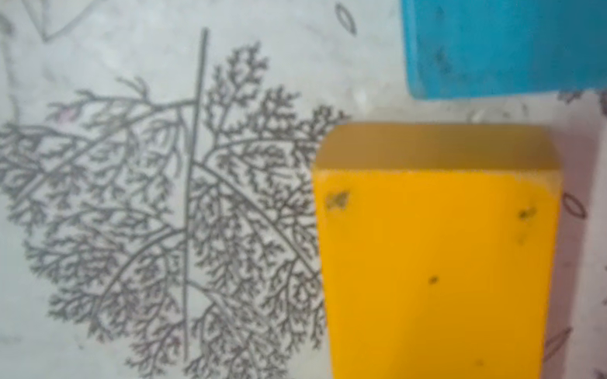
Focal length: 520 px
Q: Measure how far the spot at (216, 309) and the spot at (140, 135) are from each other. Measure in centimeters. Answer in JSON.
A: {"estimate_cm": 2.9}
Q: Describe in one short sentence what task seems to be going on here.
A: The gripper seems to be positioned to handle painted blocks on a patterned surface.
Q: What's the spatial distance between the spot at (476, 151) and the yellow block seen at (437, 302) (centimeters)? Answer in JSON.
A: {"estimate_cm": 1.9}
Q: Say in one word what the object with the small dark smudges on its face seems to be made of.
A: Wood
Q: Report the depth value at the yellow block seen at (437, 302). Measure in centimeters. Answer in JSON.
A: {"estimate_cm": 6.7}
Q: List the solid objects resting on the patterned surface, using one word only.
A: Blocks
